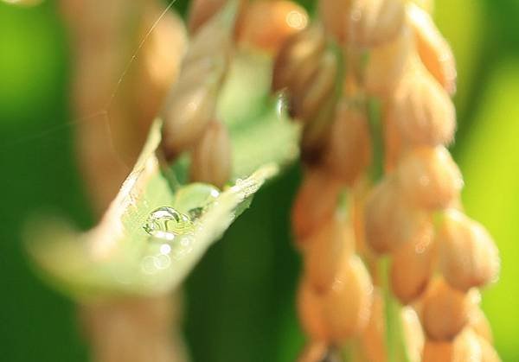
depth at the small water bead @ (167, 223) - 11.5 cm.
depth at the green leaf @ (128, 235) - 12.2 cm.
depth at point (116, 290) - 14.2 cm.
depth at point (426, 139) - 12.2 cm.
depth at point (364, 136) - 12.5 cm.
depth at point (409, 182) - 12.1 cm.
